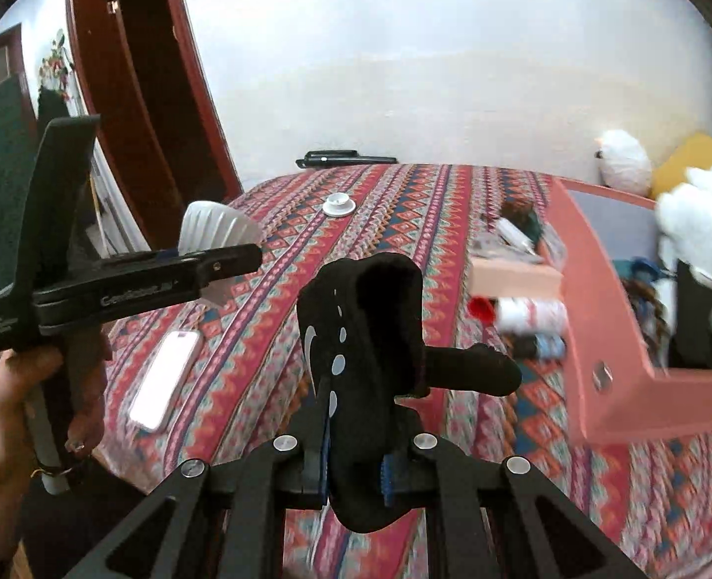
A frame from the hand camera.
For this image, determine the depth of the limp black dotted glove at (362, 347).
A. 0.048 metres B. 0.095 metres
B.
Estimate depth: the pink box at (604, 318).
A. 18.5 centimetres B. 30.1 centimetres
A.
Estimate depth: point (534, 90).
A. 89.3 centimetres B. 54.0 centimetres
B.
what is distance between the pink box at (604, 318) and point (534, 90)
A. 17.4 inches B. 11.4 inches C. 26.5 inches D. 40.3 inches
C.
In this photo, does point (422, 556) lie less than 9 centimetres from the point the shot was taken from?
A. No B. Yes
A.
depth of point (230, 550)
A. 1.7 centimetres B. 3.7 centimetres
B.
